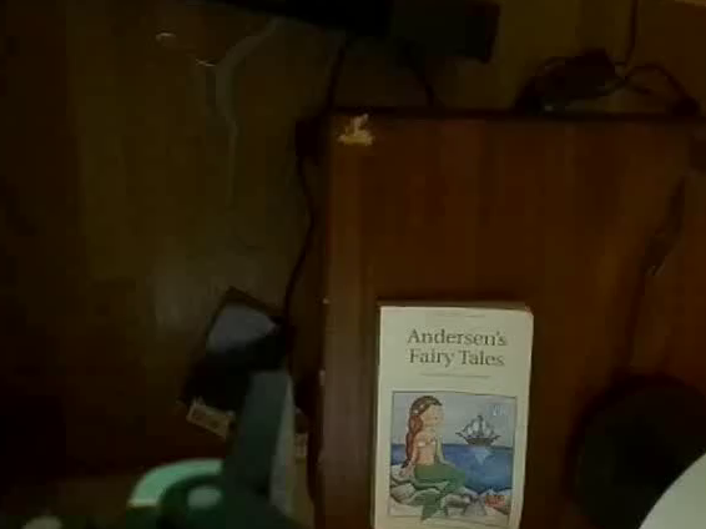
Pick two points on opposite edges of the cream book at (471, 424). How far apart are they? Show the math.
Real size ≈ 12.6 cm
Endpoints: (376, 421), (527, 427)
Size in the image = √((527 - 376)² + (427 - 421)²) = 151 px
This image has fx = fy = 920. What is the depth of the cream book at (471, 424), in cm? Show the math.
Distance = focal length · real size / size in the image = 920 · 12.6 / 151 = 76.8 cm
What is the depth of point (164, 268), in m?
1.262
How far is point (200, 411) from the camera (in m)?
1.288
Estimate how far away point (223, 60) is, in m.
1.221
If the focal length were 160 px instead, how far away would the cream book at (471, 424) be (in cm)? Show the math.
Distance = focal length · real size / size in the image = 160 · 12.6 / 151 = 13.4 cm
